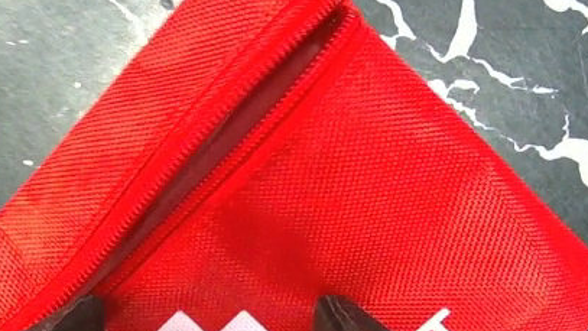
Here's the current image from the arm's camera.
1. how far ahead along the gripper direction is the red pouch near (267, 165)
Close to 2.4 centimeters.
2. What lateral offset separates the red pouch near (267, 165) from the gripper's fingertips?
Maybe 1.6 centimeters to the right.
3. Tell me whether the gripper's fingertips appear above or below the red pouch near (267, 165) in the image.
In the image, the gripper's fingertips are below the red pouch near (267, 165).
